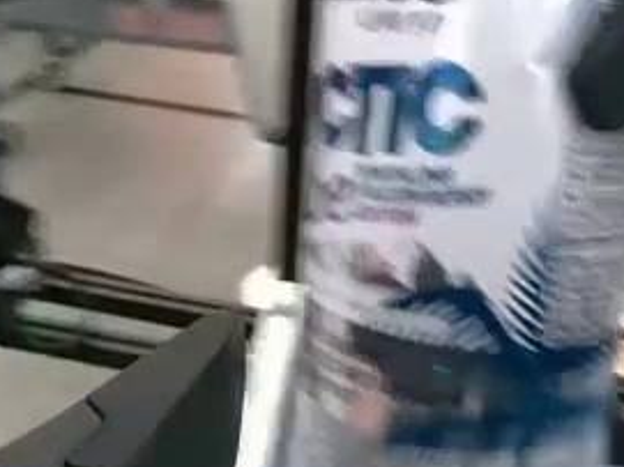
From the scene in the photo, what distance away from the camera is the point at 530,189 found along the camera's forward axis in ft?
0.360

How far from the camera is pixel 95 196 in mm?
2190

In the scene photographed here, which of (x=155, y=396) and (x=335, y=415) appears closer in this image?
(x=155, y=396)

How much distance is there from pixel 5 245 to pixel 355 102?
0.505 m

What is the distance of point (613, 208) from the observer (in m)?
0.112

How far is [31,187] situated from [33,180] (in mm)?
43

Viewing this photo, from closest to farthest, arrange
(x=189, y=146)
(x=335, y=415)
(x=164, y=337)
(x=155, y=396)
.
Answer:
(x=155, y=396)
(x=335, y=415)
(x=164, y=337)
(x=189, y=146)

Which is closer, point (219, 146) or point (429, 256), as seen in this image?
point (429, 256)

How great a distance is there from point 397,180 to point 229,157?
2338 millimetres

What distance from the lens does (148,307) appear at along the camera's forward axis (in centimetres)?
56.4

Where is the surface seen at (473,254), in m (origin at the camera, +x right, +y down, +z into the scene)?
(0.025, 0.003, 0.114)

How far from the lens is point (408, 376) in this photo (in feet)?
0.395

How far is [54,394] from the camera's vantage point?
5.212ft

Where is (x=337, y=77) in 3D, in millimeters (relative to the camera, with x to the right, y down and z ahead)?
(4, -25, 119)

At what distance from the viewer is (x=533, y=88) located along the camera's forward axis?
107mm

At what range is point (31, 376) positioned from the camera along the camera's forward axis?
5.352ft

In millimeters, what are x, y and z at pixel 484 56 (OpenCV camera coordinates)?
(26, -26, 107)

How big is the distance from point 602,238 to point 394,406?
0.043 meters

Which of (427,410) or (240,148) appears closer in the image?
(427,410)

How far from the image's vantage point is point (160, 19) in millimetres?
2835

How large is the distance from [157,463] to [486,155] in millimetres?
65

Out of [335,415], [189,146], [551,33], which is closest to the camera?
[551,33]

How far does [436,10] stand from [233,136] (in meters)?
2.455
